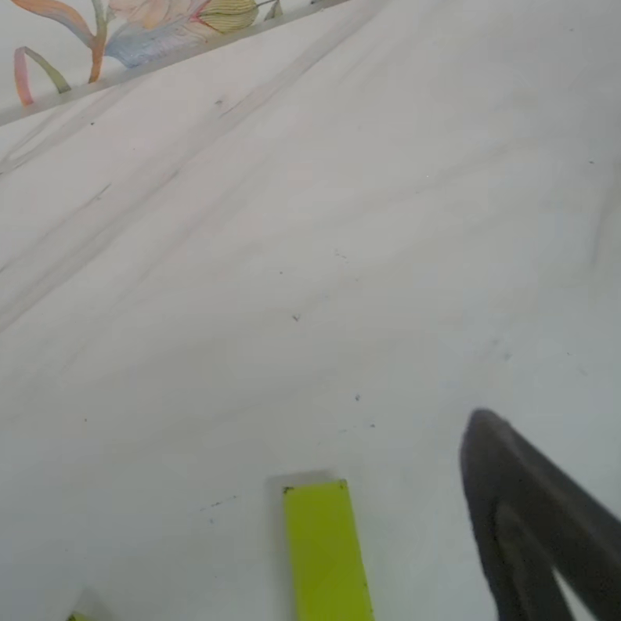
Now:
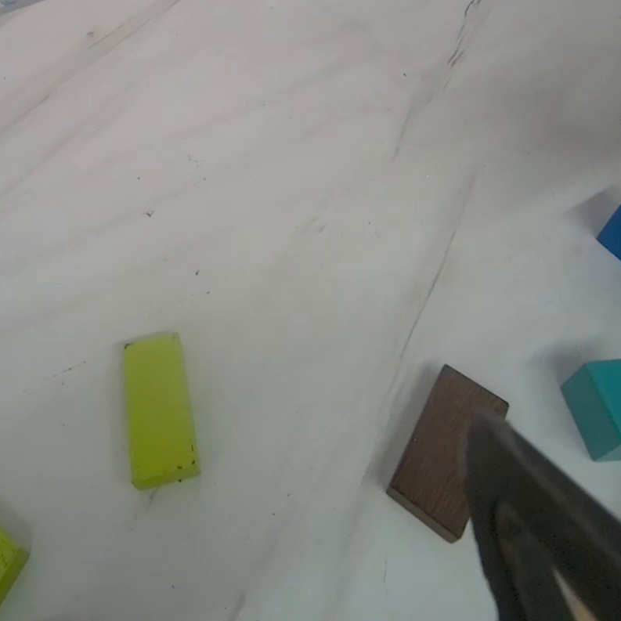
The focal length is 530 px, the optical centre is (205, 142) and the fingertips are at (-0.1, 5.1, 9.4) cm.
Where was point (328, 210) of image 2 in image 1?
[513, 332]
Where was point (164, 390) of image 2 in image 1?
[335, 555]
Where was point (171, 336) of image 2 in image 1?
[338, 484]
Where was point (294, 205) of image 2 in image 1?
[470, 322]
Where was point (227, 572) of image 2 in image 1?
out of view
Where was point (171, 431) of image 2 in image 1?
[346, 612]
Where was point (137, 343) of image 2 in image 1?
[298, 487]
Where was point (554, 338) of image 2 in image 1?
out of view
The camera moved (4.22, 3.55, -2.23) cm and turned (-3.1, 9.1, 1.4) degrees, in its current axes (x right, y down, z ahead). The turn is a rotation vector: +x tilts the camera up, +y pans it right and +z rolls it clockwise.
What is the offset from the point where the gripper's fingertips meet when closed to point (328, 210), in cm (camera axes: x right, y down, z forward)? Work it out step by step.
Match in image 1: (513, 332)
Lens distortion: small
Without the rotation = (513, 332) rotated by (3.1, -9.1, -1.4) degrees = (409, 282)
Shift in x = 409 − 328 = 81 px
Pixels from centre = 409 − 205 = 204 px
Depth = (focal length × move right − pixels from centre × move ahead) / shift = (530 × 4.22 − 204 × (-2.23)) / 81 = (2236.6 − (-454.92)) / 81 = 2691.52 / 81 = 33.2 cm
Right of the camera ≈ 7.8 cm
Down from the camera ≈ 4.0 cm
From the fingertips = (right, down, depth) − fingertips = (7.8, 4.0, 33.2) − (-0.1, 5.1, 9.4) = (7.9, -1.1, 23.8) cm
Is that point where the fingertips would close? no
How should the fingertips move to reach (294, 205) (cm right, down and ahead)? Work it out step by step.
Match in image 1: (470, 322)
Lens distortion: small
Without the rotation = (470, 322) rotated by (3.1, -9.1, -1.4) degrees = (372, 275)
Shift in x = 372 − 294 = 78 px
Pixels from centre = 372 − 205 = 167 px
Depth = (focal length × move right − pixels from centre × move ahead) / shift = (530 × 4.22 − 167 × (-2.23)) / 78 = (2236.6 − (-372.41)) / 78 = 2609.01 / 78 = 33.4 cm
Right of the camera ≈ 5.7 cm
Down from the camera ≈ 3.7 cm
From the fingertips = (right, down, depth) − fingertips = (5.7, 3.7, 33.4) − (-0.1, 5.1, 9.4) = (5.8, -1.4, 24.0) cm
Is that point where the fingertips would close? no
